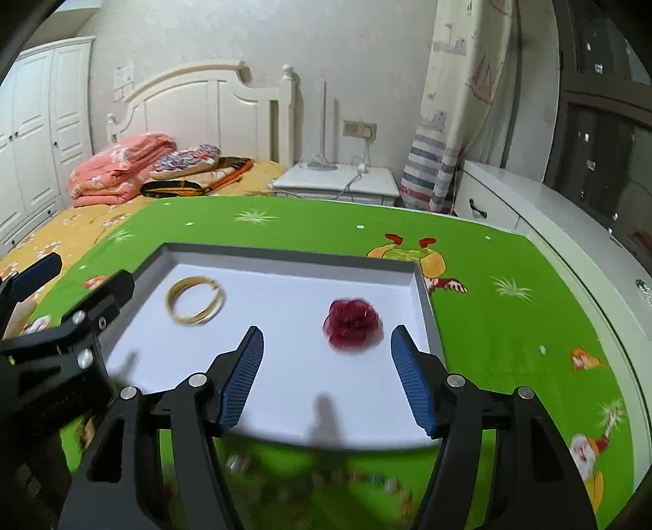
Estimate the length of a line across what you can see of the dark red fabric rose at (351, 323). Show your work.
Actual size ≈ 4.2 cm
Opposite edges: (351, 299), (351, 350)
Apparent size = 350 − 299 = 51 px
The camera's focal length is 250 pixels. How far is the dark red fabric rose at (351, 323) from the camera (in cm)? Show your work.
Distance = focal length × actual size / apparent size = 250 × 4.2 / 51 = 20.6 cm
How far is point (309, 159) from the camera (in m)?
1.309
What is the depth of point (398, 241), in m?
0.337
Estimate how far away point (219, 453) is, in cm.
12.0
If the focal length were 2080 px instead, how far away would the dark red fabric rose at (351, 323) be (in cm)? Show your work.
Distance = focal length × actual size / apparent size = 2080 × 4.2 / 51 = 171.3 cm
